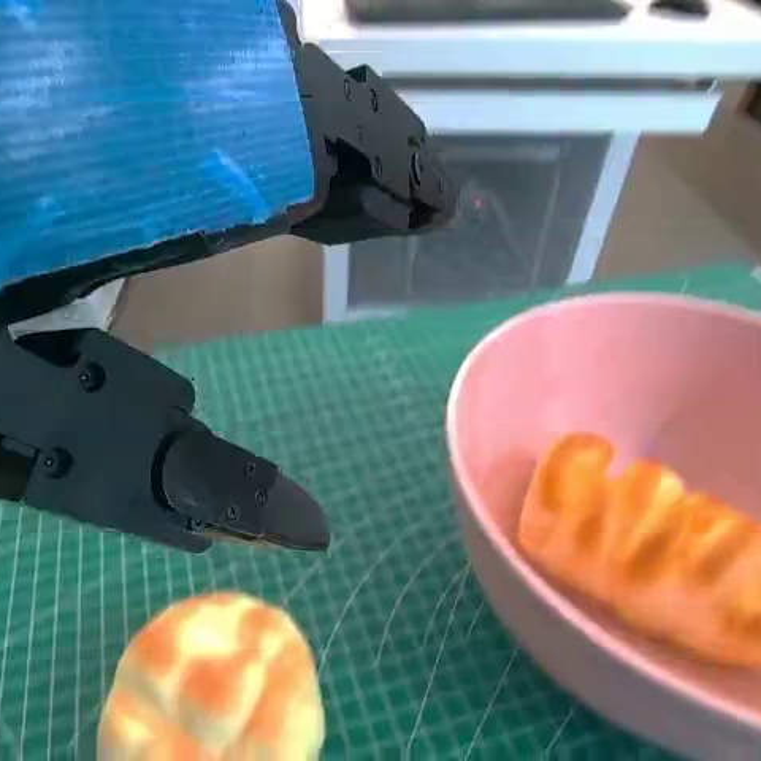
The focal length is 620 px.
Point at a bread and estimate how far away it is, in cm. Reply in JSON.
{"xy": [688, 569], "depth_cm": 23.1}
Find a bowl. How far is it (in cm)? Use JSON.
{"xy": [720, 392], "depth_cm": 28.9}
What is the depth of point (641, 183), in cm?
234.7
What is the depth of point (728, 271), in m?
0.500
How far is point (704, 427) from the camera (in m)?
0.294
